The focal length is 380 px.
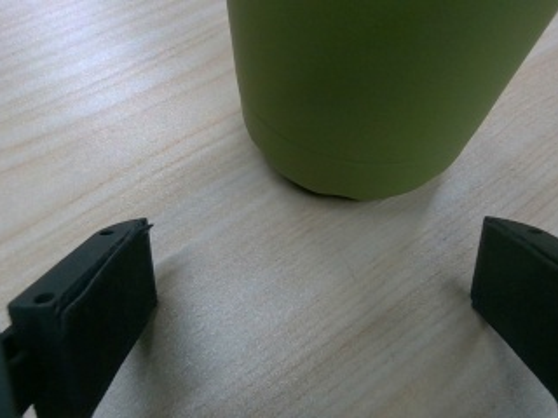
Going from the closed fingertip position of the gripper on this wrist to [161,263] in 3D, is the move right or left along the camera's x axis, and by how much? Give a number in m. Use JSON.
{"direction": "left", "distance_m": 0.044}

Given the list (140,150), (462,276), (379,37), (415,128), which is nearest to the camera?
(379,37)

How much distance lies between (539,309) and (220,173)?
0.091m

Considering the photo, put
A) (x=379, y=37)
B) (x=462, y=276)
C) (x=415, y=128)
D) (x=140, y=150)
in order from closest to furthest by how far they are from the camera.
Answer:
(x=379, y=37), (x=415, y=128), (x=462, y=276), (x=140, y=150)

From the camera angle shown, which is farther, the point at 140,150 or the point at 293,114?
the point at 140,150

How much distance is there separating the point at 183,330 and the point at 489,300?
0.244ft

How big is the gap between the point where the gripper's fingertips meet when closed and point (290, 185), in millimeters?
18

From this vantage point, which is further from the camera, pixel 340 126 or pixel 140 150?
pixel 140 150

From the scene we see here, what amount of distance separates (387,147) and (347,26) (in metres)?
0.034

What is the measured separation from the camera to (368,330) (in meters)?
0.099

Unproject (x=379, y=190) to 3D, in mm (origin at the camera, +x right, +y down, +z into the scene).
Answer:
(28, -5, 106)

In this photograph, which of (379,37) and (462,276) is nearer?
(379,37)

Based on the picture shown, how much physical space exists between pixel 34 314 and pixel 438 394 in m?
0.088

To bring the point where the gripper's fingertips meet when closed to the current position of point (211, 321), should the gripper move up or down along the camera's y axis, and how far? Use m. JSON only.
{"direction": "down", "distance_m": 0.022}

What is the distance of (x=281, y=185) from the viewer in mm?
120

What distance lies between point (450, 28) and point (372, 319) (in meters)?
0.071

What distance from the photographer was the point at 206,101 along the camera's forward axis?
5.38 inches

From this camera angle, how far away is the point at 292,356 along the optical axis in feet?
0.313

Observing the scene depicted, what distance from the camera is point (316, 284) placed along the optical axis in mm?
104

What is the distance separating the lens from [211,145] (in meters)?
0.127

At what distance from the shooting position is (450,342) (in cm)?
9.7

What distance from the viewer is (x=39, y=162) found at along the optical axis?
0.124 m

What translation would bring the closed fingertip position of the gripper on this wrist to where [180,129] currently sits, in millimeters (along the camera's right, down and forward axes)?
(-45, -35, 17)

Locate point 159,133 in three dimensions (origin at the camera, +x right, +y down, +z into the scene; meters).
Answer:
(-0.041, -0.026, 0.130)

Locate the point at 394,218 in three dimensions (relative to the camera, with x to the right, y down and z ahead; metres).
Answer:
(0.035, 0.003, 0.114)

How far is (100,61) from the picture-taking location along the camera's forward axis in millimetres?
147
